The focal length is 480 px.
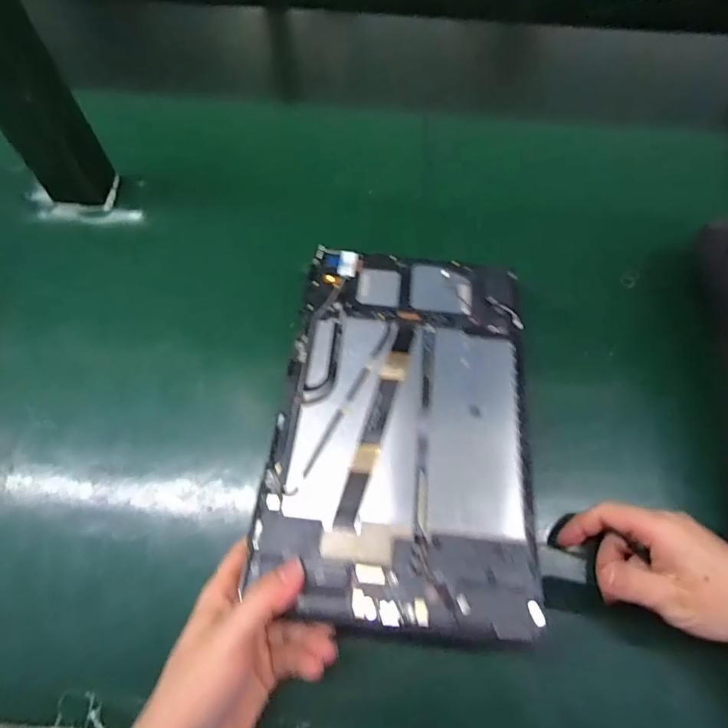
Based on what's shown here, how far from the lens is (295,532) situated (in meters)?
0.255

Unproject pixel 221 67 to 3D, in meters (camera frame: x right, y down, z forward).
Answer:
(-0.300, -0.622, 1.009)

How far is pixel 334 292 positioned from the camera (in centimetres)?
33.9

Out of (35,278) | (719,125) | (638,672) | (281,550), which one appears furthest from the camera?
(719,125)

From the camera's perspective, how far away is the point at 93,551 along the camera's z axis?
29.5 centimetres

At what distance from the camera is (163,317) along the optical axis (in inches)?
14.50

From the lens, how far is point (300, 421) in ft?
0.951

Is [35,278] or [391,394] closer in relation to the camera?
[391,394]

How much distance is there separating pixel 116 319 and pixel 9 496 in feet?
0.451

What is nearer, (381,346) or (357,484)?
(357,484)

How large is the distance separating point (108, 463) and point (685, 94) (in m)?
0.755

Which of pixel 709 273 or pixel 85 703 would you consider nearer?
pixel 85 703

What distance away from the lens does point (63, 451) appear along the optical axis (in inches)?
12.85

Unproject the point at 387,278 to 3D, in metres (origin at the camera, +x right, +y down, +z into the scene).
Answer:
(0.017, -0.062, 0.349)

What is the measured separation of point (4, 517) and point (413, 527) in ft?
0.848

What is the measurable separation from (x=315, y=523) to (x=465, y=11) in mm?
650

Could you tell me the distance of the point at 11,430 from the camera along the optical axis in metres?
0.333

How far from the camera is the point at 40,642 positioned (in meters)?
0.274

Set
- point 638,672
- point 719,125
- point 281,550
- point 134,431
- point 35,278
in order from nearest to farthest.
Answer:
1. point 281,550
2. point 638,672
3. point 134,431
4. point 35,278
5. point 719,125

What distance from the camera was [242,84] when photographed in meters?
1.035

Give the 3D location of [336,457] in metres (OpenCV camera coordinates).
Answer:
(-0.016, 0.054, 0.279)

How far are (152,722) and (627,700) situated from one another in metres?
0.248
